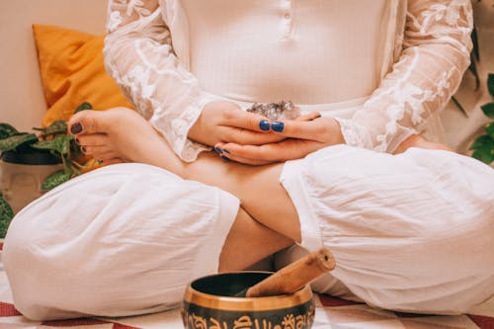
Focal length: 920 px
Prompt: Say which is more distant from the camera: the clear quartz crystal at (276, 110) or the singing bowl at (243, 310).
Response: clear quartz crystal

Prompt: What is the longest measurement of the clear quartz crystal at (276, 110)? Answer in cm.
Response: 7.6

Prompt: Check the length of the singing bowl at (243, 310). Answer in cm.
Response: 12.9

